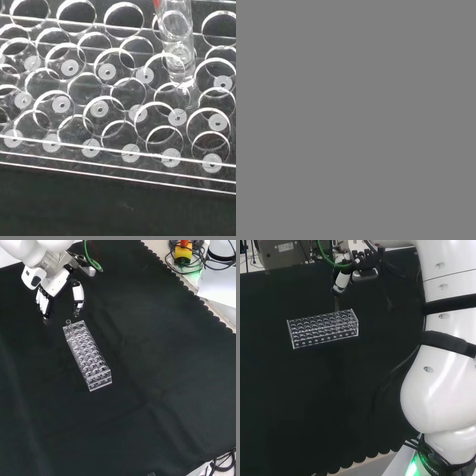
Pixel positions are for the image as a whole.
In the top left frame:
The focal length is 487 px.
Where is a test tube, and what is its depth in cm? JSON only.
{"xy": [169, 12], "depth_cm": 21.6}
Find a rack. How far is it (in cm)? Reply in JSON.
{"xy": [109, 101], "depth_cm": 29.7}
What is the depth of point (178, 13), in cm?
21.8
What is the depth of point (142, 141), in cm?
28.9
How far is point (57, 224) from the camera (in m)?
0.28
